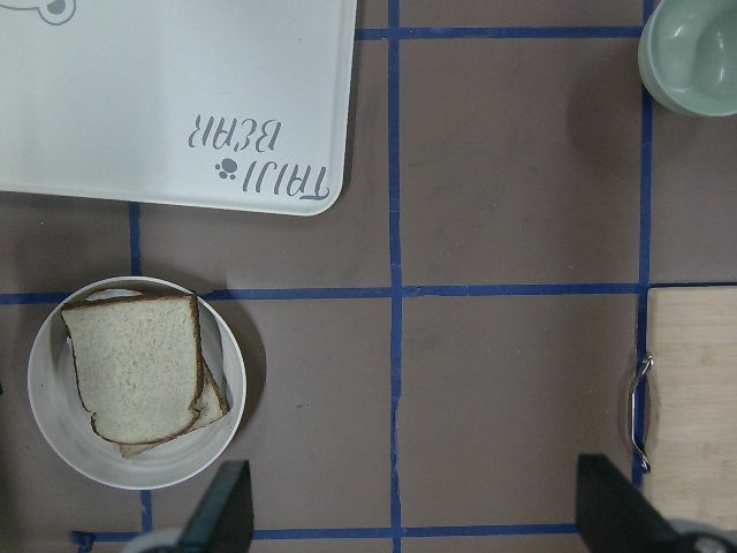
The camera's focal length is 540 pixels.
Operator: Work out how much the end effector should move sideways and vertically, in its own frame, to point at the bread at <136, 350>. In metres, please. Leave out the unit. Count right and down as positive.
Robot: -0.218, 0.041
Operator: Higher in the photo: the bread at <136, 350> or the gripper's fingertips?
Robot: the bread at <136, 350>
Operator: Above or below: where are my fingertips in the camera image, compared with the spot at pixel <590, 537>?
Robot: above
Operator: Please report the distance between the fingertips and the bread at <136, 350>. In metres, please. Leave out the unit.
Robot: 0.377
